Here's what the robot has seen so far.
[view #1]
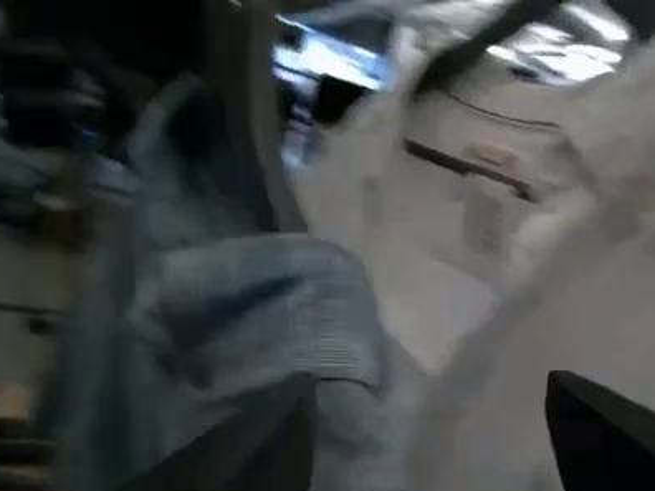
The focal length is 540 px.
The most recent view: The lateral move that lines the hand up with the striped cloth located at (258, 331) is 4.8 centimeters to the left.
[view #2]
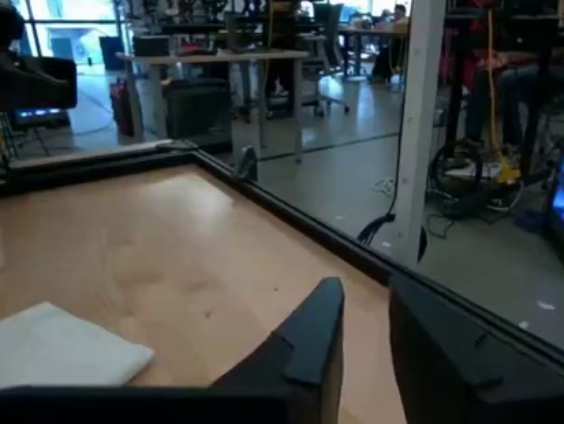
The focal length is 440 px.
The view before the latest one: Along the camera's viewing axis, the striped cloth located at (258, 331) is 16.6 centimeters out.
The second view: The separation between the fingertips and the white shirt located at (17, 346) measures 35.6 centimeters.
